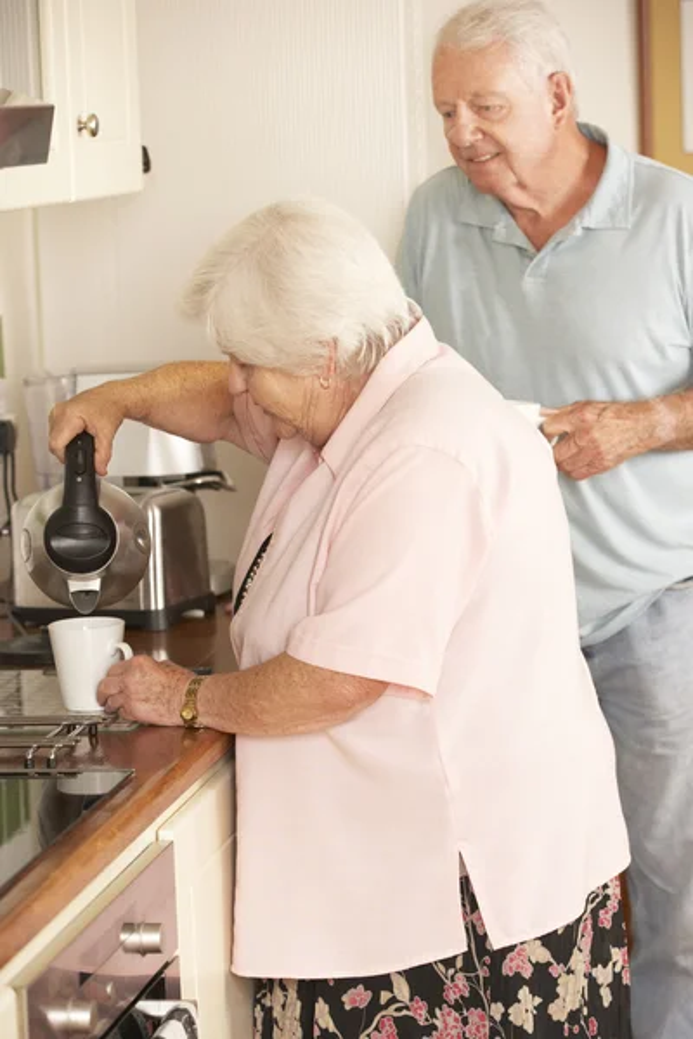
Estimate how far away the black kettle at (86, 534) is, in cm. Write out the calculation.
Opposite edges: (81, 433), (89, 614)
Actual size ≈ 20.4 cm
Size in the image = √((89 − 81)² + (614 − 433)²) = 181 px
Focal length ≈ 2280 px
Depth = focal length × actual size / size in the image = 2280 × 20.4 / 181 = 257.0 cm
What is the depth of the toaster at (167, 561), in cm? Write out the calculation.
Opposite edges: (12, 557), (209, 557)
Actual size ≈ 24.7 cm
Size in the image = 209 − 12 = 197 px
Depth = focal length × actual size / size in the image = 2280 × 24.7 / 197 = 285.9 cm
